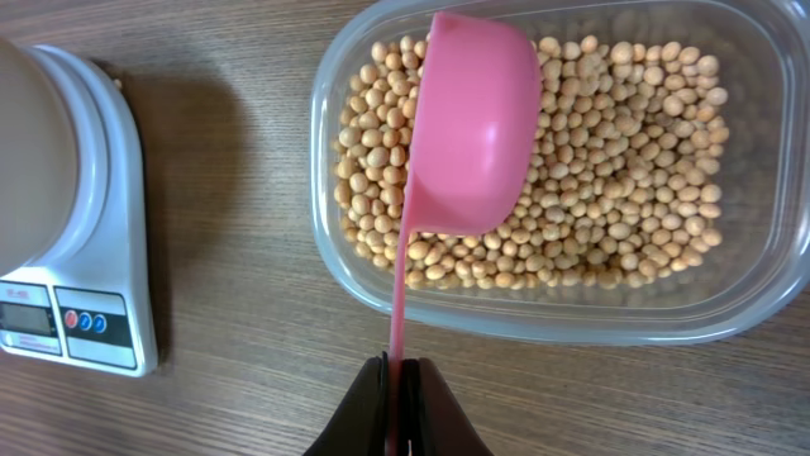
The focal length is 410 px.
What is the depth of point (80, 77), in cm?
25.1
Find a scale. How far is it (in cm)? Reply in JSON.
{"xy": [74, 298], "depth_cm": 27.9}
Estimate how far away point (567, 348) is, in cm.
20.2
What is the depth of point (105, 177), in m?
0.250
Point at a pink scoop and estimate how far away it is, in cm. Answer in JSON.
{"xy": [479, 88], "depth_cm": 10.7}
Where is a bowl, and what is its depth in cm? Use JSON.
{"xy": [699, 305], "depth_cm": 12.7}
